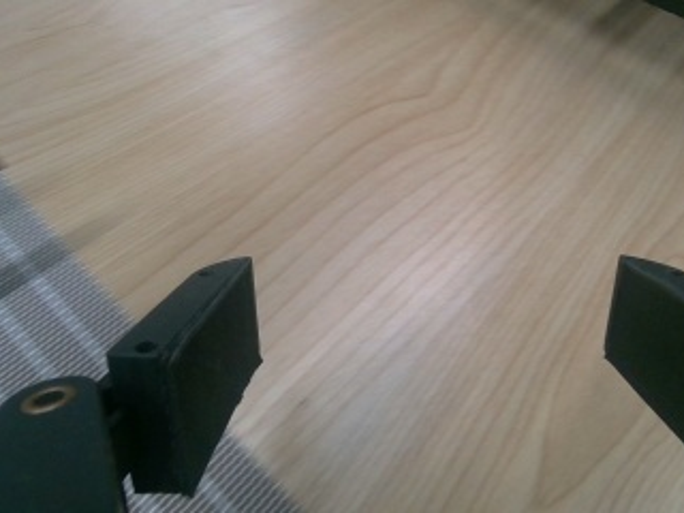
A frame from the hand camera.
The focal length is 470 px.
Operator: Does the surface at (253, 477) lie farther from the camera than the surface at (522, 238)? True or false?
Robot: False
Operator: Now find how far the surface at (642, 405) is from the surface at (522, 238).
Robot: Around 6.4 cm
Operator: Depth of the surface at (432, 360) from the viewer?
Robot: Around 14.0 cm
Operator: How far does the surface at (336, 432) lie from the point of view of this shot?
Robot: Around 13.0 cm
